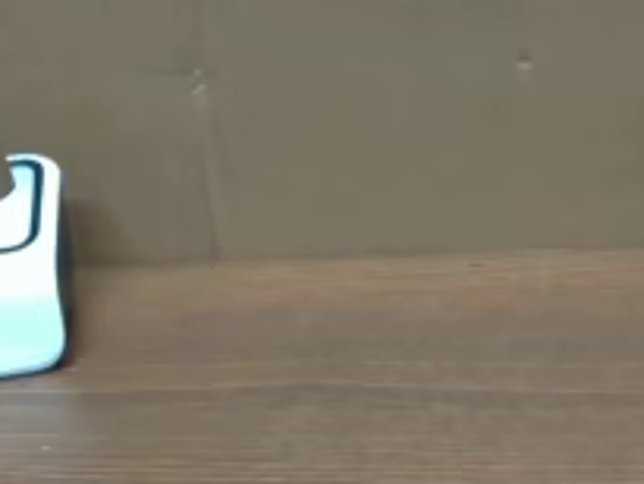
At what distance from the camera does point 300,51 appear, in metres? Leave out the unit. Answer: 0.603
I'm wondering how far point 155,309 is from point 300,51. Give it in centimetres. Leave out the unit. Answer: 17.5
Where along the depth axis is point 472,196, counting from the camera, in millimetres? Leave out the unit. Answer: 624
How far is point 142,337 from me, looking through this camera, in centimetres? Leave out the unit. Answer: 57.0
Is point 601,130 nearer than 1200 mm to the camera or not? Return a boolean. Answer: true
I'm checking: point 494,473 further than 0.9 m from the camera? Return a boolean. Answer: false
